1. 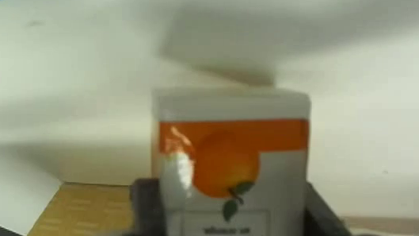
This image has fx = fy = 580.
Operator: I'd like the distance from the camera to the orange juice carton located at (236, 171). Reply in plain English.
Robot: The range from the camera to the orange juice carton located at (236, 171) is 0.153 m.
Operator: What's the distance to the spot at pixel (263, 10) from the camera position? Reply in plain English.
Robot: The distance from the camera to the spot at pixel (263, 10) is 0.150 m.
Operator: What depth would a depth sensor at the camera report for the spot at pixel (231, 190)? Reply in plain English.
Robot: Relative to the camera, the spot at pixel (231, 190) sits at a depth of 0.153 m.
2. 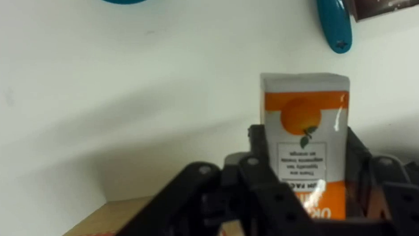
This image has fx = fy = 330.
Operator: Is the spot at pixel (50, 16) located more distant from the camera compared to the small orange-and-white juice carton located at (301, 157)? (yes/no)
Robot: yes
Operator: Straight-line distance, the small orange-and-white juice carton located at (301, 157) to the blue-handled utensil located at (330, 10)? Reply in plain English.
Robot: As the crow flies, the small orange-and-white juice carton located at (301, 157) to the blue-handled utensil located at (330, 10) is 0.102 m.
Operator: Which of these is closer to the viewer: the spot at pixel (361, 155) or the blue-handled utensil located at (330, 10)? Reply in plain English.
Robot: In this photo, of the spot at pixel (361, 155) and the blue-handled utensil located at (330, 10), the one closer to the camera is the spot at pixel (361, 155).
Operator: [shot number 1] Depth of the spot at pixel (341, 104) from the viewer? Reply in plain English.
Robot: Measured from the camera, the spot at pixel (341, 104) is 0.189 m away.
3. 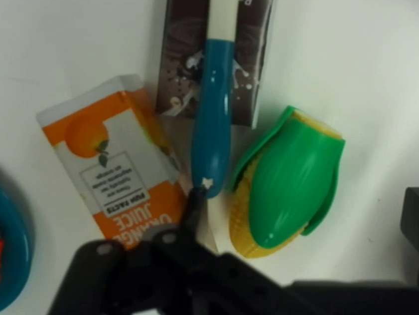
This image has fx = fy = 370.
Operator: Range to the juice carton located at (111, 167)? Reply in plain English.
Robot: The camera sees the juice carton located at (111, 167) at a depth of 0.147 m.
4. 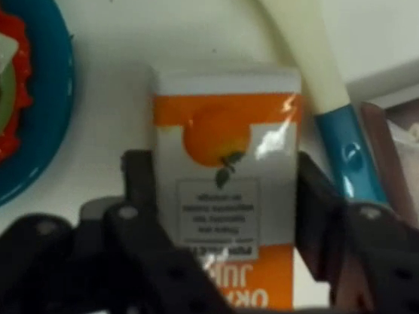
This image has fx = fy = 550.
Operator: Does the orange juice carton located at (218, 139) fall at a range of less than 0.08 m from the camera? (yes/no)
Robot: no
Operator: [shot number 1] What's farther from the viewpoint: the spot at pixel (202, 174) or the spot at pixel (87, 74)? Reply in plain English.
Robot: Depth comparison of the spot at pixel (202, 174) and the spot at pixel (87, 74): the farther is the spot at pixel (87, 74).
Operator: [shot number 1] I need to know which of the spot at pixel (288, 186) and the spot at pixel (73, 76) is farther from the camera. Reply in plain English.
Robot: Of the pair the spot at pixel (288, 186) and the spot at pixel (73, 76), the one farther out is the spot at pixel (73, 76).
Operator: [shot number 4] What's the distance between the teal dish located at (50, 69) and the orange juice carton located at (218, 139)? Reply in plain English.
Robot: The vector from the teal dish located at (50, 69) to the orange juice carton located at (218, 139) has a length of 0.059 m.
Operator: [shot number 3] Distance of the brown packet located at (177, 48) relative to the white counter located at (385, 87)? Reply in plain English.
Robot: Between the white counter located at (385, 87) and the brown packet located at (177, 48), the distance is 0.106 m.
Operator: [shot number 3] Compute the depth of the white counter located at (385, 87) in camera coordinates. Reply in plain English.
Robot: Along the camera's viewing axis, the white counter located at (385, 87) is 0.180 m out.
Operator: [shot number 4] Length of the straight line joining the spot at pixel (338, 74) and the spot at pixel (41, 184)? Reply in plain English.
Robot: The 3D distance between the spot at pixel (338, 74) and the spot at pixel (41, 184) comes to 0.105 m.
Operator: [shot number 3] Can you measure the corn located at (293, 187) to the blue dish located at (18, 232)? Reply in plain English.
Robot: The Euclidean distance from the corn located at (293, 187) to the blue dish located at (18, 232) measures 0.145 m.
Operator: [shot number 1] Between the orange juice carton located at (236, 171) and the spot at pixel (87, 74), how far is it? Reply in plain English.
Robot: The orange juice carton located at (236, 171) lies at a distance from the spot at pixel (87, 74) of about 0.077 m.
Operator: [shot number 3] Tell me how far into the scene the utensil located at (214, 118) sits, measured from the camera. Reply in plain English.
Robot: Looking through the camera, the utensil located at (214, 118) is about 0.153 m away.
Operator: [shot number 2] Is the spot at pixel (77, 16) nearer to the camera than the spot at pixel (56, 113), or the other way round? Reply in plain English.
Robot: Comparing the spot at pixel (56, 113) and the spot at pixel (77, 16), the smaller distance from the camera belongs to the spot at pixel (77, 16).
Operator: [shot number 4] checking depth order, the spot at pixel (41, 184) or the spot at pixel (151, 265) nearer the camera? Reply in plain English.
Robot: For the spot at pixel (41, 184) versus the spot at pixel (151, 265), closer to the camera is the spot at pixel (151, 265).
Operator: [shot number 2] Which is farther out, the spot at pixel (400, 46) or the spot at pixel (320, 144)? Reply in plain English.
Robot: Of the spot at pixel (400, 46) and the spot at pixel (320, 144), the one farther from the camera is the spot at pixel (400, 46).
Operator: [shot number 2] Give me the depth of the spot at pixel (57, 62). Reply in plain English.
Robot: Measured from the camera, the spot at pixel (57, 62) is 0.285 m away.
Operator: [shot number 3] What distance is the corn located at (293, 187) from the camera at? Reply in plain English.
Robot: Looking through the camera, the corn located at (293, 187) is about 0.142 m away.
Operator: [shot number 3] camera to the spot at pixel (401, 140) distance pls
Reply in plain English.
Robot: The spot at pixel (401, 140) sits 0.186 m from the camera.
